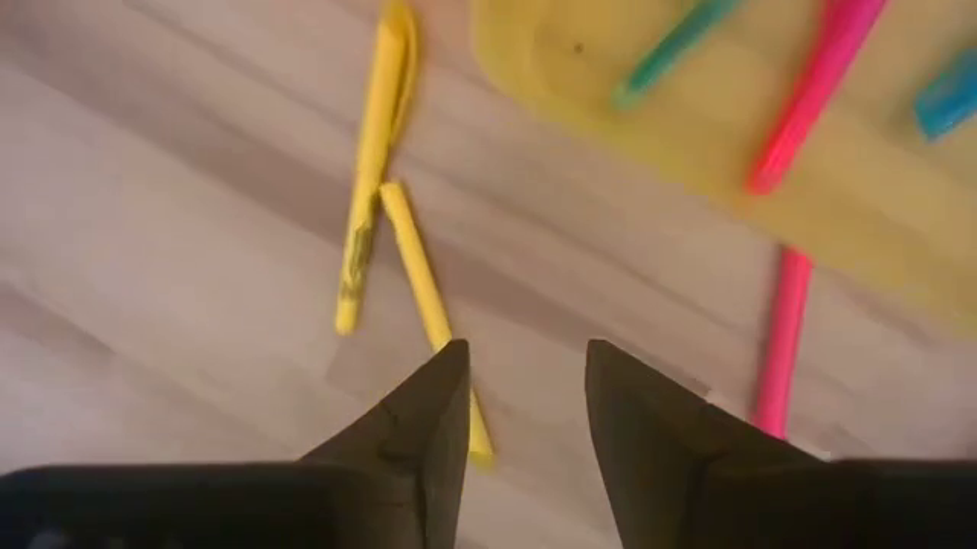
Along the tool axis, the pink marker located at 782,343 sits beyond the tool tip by 8.0cm.
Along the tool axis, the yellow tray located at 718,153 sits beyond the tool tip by 9.2cm.
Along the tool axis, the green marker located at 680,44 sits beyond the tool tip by 9.6cm.
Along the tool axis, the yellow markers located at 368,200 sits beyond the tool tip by 10.5cm.
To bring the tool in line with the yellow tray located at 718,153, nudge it right.
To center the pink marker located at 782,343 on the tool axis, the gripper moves 11.0cm right and 3.9cm down.
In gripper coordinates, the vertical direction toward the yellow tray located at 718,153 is up.
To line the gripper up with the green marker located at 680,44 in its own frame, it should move 5.9cm right and 7.2cm up.
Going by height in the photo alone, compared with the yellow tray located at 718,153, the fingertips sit lower.
